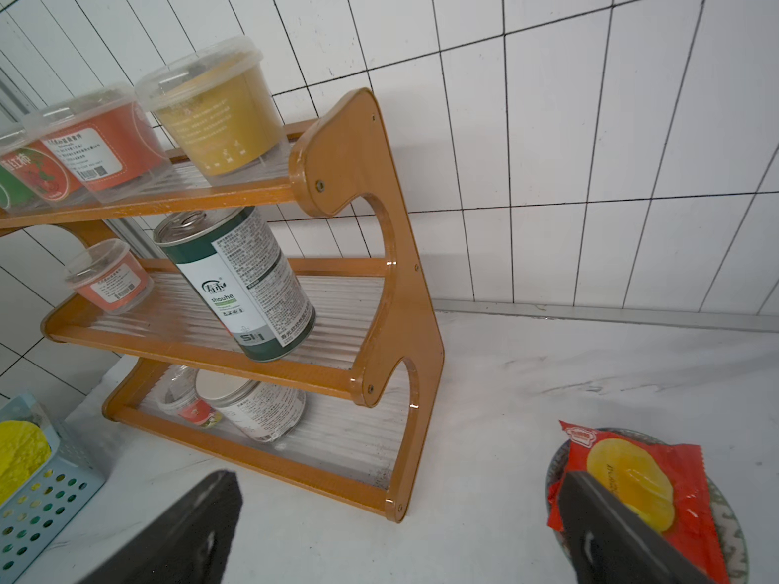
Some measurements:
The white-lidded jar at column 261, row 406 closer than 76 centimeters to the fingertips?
yes

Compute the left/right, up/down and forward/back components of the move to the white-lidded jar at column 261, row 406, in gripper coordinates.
15.6 centimeters to the left, then 17.9 centimeters down, then 21.8 centimeters forward

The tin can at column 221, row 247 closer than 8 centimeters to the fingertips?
no

